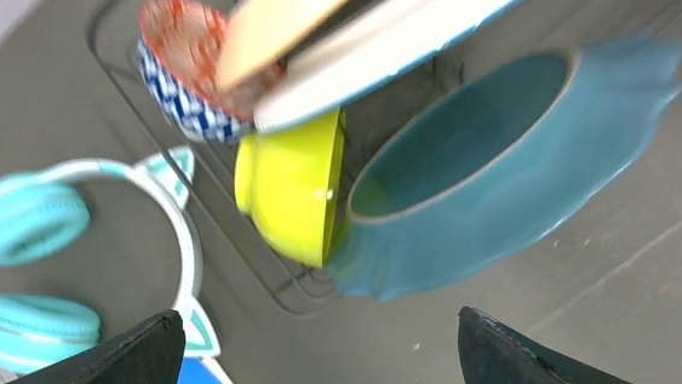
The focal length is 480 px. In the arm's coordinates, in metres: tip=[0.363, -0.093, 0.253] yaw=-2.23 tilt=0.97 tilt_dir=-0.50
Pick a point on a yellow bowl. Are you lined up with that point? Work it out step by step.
Yellow bowl: pixel (288, 168)
Going straight down, the gripper lands at: (386, 306)
Offset right in the picture ≈ -0.041 m
Offset up in the picture ≈ 0.079 m
Picture right, in the arm's axes = (cos(yaw), sin(yaw)) = (cos(-2.23), sin(-2.23)) = (-0.612, -0.790)
Picture up, in the arm's axes = (-sin(yaw), cos(yaw)) = (0.790, -0.612)
Move = offset right × picture right + offset up × picture up = -0.041 × (-0.612, -0.790) + 0.079 × (0.790, -0.612) = (0.088, -0.016) m
New position = tip + move = (0.363, -0.093) + (0.088, -0.016) = (0.451, -0.109) m
Distance to move = √(0.088² + (-0.016)²) = 0.089 m
Lined up (within 0.02 m)? 0.089 ≥ 0.02, so no
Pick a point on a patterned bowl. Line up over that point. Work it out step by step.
Patterned bowl: pixel (183, 32)
Going straight down, the gripper lands at: (386, 306)
Offset right in the picture ≈ -0.132 m
Offset up in the picture ≈ 0.195 m
Picture right, in the arm's axes = (cos(yaw), sin(yaw)) = (cos(-2.23), sin(-2.23)) = (-0.612, -0.790)
Picture up, in the arm's axes = (-sin(yaw), cos(yaw)) = (0.790, -0.612)
Move = offset right × picture right + offset up × picture up = -0.132 × (-0.612, -0.790) + 0.195 × (0.790, -0.612) = (0.235, -0.015) m
New position = tip + move = (0.363, -0.093) + (0.235, -0.015) = (0.598, -0.108) m
Distance to move = √(0.235² + (-0.015)²) = 0.235 m
Lined up before the move (within 0.02 m)? 0.235 ≥ 0.02, so no
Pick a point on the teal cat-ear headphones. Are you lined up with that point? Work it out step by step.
Teal cat-ear headphones: pixel (30, 216)
Going straight down, the gripper lands at: (386, 306)
Offset right in the picture ≈ -0.270 m
Offset up in the picture ≈ 0.071 m
Picture right, in the arm's axes = (cos(yaw), sin(yaw)) = (cos(-2.23), sin(-2.23)) = (-0.612, -0.790)
Picture up, in the arm's axes = (-sin(yaw), cos(yaw)) = (0.790, -0.612)
Move = offset right × picture right + offset up × picture up = -0.270 × (-0.612, -0.790) + 0.071 × (0.790, -0.612) = (0.221, 0.170) m
New position = tip + move = (0.363, -0.093) + (0.221, 0.170) = (0.584, 0.077) m
Distance to move = √(0.221² + 0.170²) = 0.279 m
Lined up (within 0.02 m)? 0.279 ≥ 0.02, so no
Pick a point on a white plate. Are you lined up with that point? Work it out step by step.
White plate: pixel (383, 44)
Going straight down, the gripper lands at: (386, 306)
Offset right in the picture ≈ 0.017 m
Offset up in the picture ≈ 0.115 m
Picture right, in the arm's axes = (cos(yaw), sin(yaw)) = (cos(-2.23), sin(-2.23)) = (-0.612, -0.790)
Picture up, in the arm's axes = (-sin(yaw), cos(yaw)) = (0.790, -0.612)
Move = offset right × picture right + offset up × picture up = 0.017 × (-0.612, -0.790) + 0.115 × (0.790, -0.612) = (0.080, -0.084) m
New position = tip + move = (0.363, -0.093) + (0.080, -0.084) = (0.443, -0.177) m
Distance to move = √(0.080² + (-0.084)²) = 0.116 m
Lined up (within 0.02 m)? 0.116 ≥ 0.02, so no
